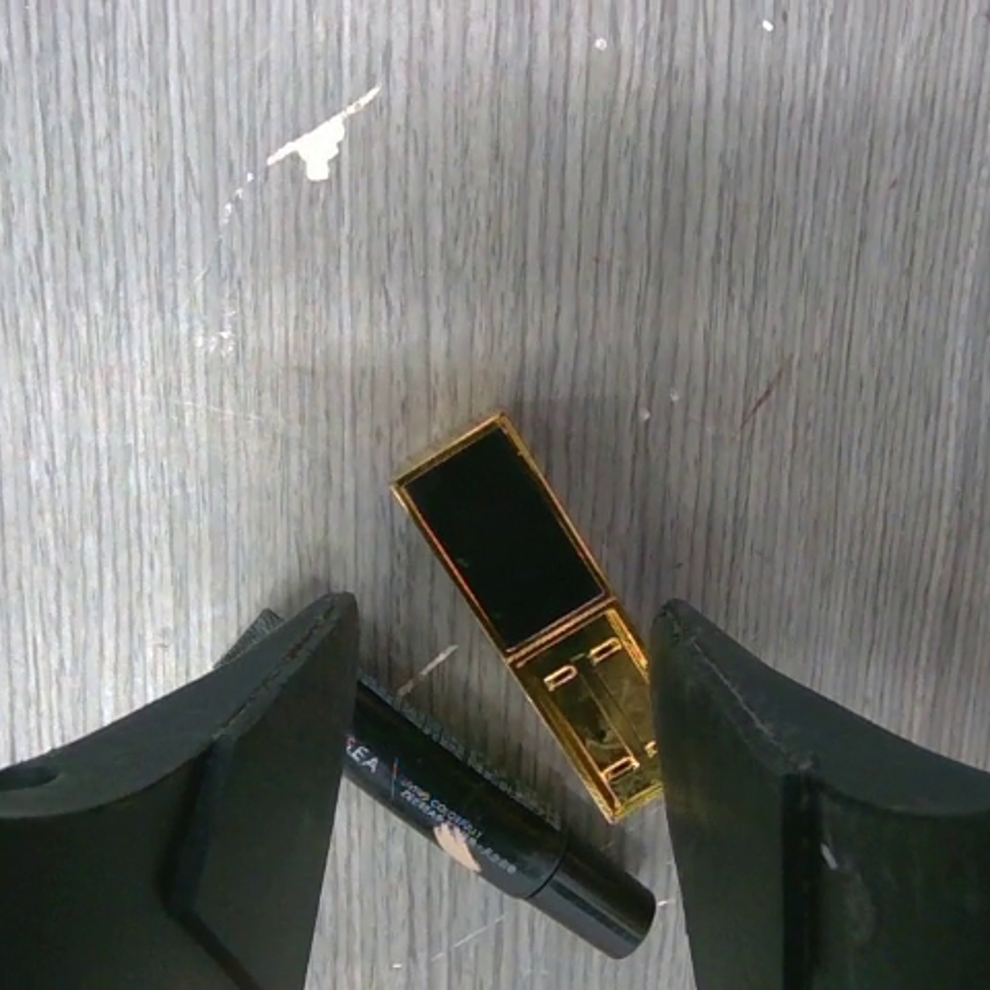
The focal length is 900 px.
Asked which side of the black cap near column 595, row 898 the black tube near column 413, row 768 is on, which answer would be the truth, left or right?
left
If you're looking at the black tube near column 413, row 768 in the image and want to look at the black cap near column 595, row 898 next, which way do you shift your gaze, left or right?
right
